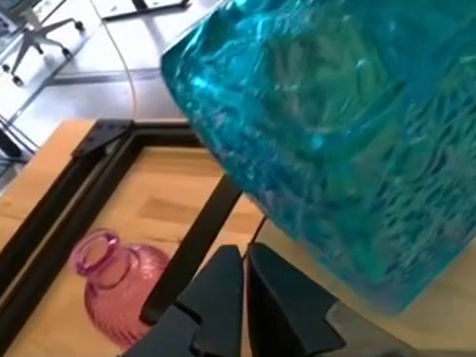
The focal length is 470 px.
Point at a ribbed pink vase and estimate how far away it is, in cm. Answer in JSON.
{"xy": [122, 268], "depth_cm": 25.8}
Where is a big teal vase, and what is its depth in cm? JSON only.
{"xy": [358, 75], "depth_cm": 8.3}
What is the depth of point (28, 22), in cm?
312.1
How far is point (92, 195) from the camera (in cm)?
49.0
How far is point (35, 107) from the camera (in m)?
2.893
